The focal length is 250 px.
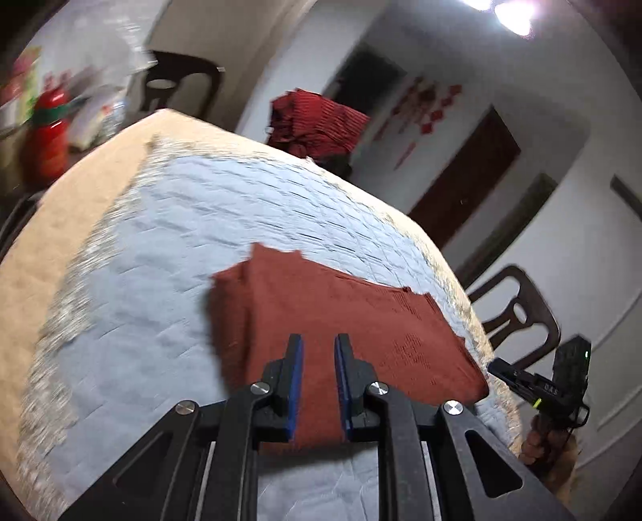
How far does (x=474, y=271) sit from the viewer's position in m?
2.566

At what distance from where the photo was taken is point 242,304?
18.9cm

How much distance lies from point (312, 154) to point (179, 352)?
111.1cm

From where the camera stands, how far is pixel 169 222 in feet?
0.730

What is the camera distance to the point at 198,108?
0.579 metres

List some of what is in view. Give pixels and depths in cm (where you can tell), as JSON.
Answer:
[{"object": "red bottle", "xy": [50, 132]}, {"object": "rust-red knitted garment", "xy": [321, 321], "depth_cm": 22.2}, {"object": "pale blue quilted mat", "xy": [201, 209], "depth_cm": 26.5}]

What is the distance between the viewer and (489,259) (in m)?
2.412

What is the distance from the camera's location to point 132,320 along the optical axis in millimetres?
140

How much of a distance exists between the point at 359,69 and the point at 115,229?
3.610 m

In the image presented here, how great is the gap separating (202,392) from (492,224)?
10.490ft

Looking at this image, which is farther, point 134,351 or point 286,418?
point 134,351

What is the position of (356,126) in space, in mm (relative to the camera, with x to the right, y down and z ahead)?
(186, -700, 1002)

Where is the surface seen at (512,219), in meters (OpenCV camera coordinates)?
(2.274, -0.651, 2.150)

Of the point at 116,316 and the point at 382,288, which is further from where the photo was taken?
the point at 382,288

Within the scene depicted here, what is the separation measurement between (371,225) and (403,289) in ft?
0.633

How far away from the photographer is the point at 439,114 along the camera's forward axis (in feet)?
6.739

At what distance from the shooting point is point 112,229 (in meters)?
0.172

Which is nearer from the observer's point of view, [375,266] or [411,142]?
[375,266]
